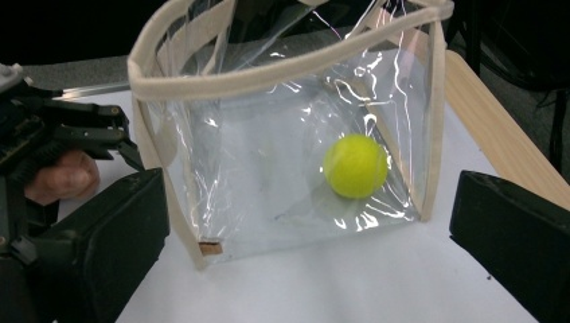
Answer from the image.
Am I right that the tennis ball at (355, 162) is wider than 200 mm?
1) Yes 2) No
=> 2) No
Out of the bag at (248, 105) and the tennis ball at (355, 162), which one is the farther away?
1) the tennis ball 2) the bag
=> 2) the bag
